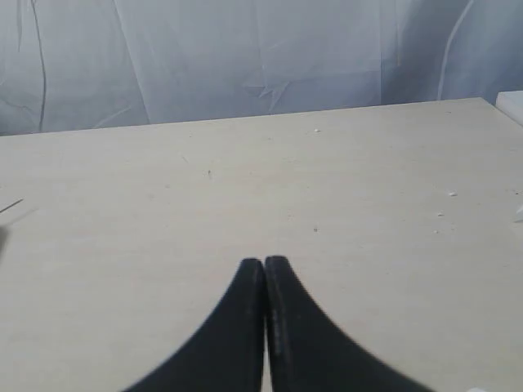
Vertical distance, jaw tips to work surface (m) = 0.178
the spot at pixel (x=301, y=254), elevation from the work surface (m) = 0.000
